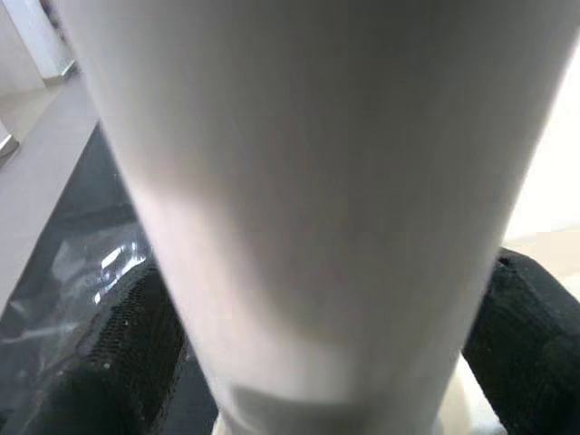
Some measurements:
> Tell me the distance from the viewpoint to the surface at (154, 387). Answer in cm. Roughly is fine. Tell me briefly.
That's 7 cm.
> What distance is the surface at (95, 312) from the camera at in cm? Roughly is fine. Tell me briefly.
Its depth is about 7 cm.
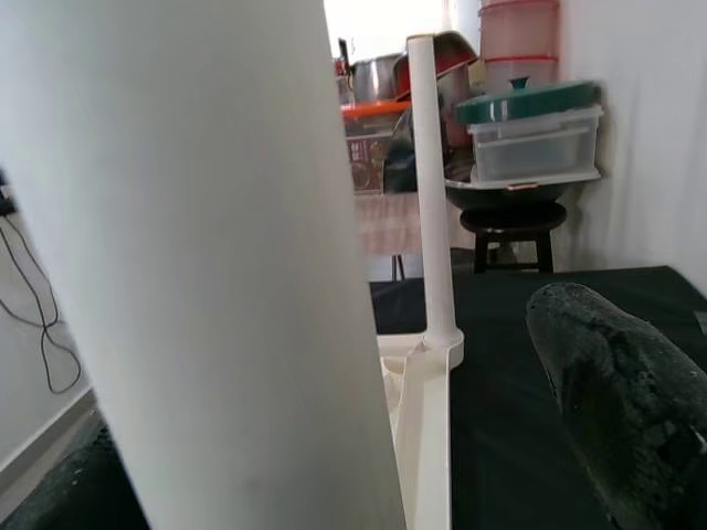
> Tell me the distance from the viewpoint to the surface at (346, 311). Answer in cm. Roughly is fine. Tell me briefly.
That's 6 cm.
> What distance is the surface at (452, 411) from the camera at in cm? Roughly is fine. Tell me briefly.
Its depth is about 51 cm.
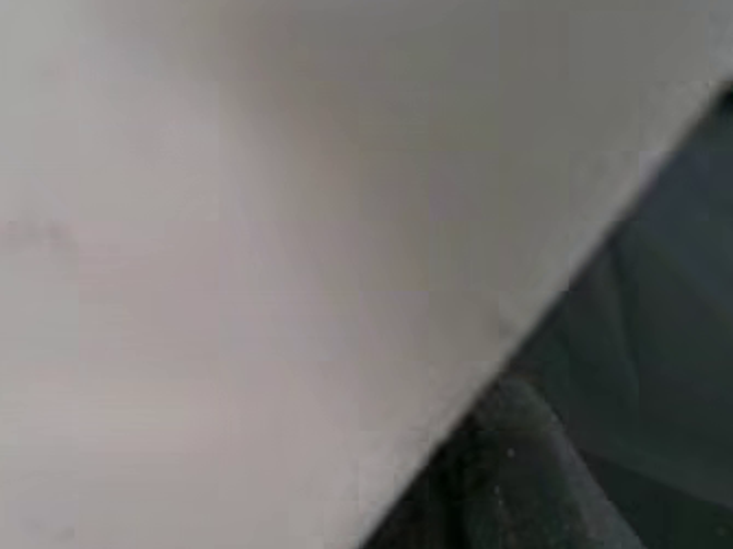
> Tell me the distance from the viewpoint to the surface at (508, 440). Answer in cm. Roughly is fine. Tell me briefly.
That's 7 cm.
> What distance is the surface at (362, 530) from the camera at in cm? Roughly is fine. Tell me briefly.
Its depth is about 6 cm.
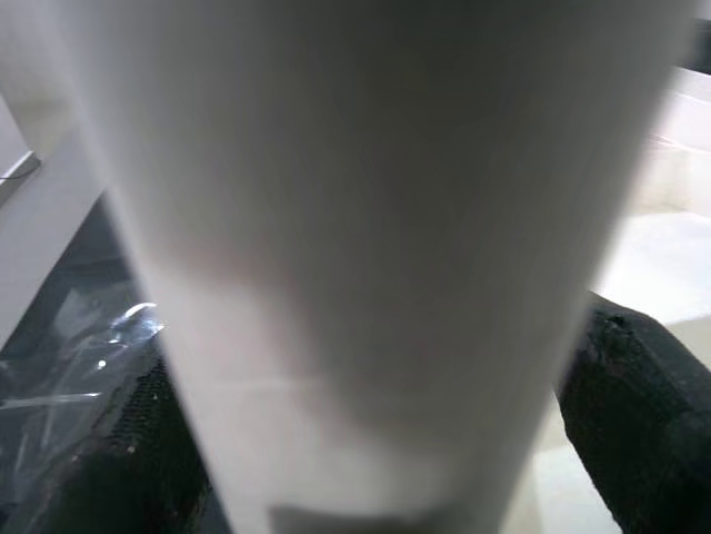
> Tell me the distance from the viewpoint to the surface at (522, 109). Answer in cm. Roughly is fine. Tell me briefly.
That's 5 cm.
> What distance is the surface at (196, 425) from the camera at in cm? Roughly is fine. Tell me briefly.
Its depth is about 7 cm.
